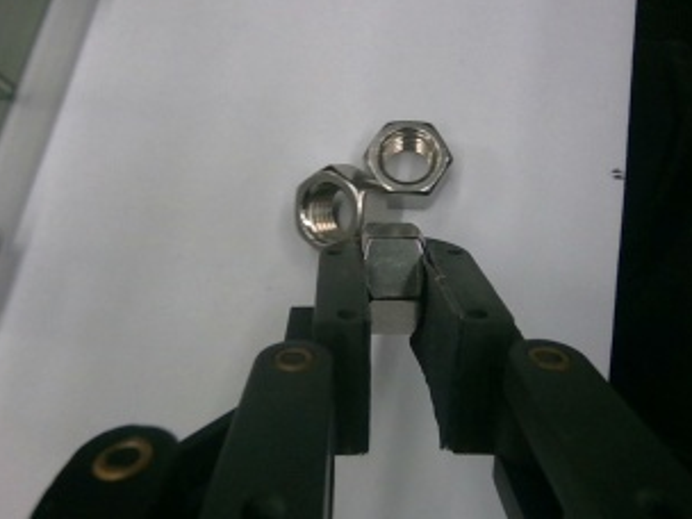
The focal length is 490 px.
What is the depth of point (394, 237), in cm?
10.0
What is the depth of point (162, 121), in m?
0.149
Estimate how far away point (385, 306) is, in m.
0.096
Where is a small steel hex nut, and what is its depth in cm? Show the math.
Location: (406, 137)
Edge pixels: (381, 130), (436, 185)
Size in the image = √((436 - 381)² + (185 - 130)²) = 78 px
Actual size ≈ 2.0 cm
Distance = focal length · actual size / size in the image = 490 · 2.0 / 78 = 12.6 cm
